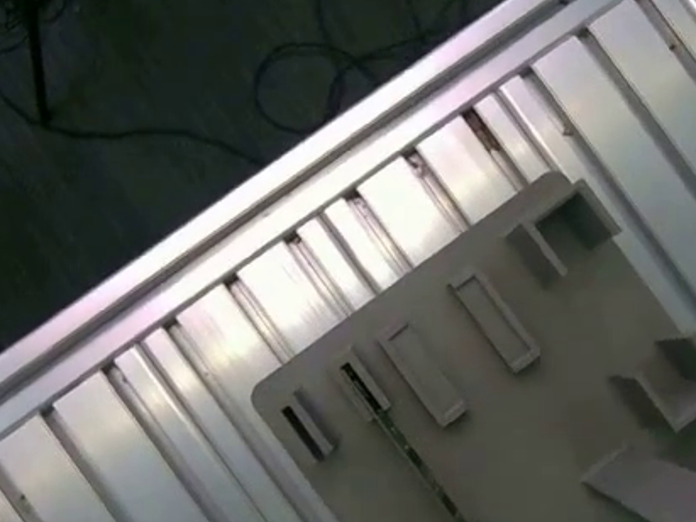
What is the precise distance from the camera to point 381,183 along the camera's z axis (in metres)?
0.371

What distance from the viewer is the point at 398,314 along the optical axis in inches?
13.90

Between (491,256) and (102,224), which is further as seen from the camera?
(102,224)

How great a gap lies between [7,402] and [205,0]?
1.059 meters

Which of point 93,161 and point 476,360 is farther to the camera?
point 93,161

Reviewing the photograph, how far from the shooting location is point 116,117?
125.2 cm

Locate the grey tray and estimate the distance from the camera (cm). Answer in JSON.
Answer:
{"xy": [574, 348], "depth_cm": 34.7}

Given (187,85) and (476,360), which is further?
(187,85)

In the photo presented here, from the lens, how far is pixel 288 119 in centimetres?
123.7

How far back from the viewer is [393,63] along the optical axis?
124.3 centimetres

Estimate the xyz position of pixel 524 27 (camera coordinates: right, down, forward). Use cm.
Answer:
(10.1, -13.2, 38.6)

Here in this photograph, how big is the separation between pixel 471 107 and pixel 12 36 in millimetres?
1164

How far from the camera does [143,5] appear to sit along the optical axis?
1.276 meters

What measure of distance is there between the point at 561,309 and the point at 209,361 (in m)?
0.191

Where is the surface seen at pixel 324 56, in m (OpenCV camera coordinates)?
(-0.040, -0.364, 1.251)

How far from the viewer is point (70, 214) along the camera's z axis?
1233 millimetres

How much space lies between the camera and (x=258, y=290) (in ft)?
1.205

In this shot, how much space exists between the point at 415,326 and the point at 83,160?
3.430 ft
